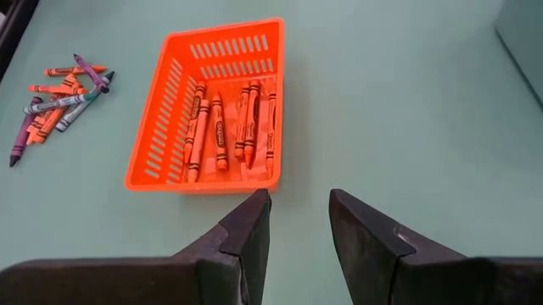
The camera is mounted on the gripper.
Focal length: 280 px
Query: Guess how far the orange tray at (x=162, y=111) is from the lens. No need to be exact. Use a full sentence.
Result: From the viewpoint of this photo, the orange tray at (x=162, y=111) is 24 cm away.
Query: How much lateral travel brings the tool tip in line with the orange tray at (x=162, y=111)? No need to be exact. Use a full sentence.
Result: I need to move sideways to line up with the orange tray at (x=162, y=111), and the move is 11 cm left.
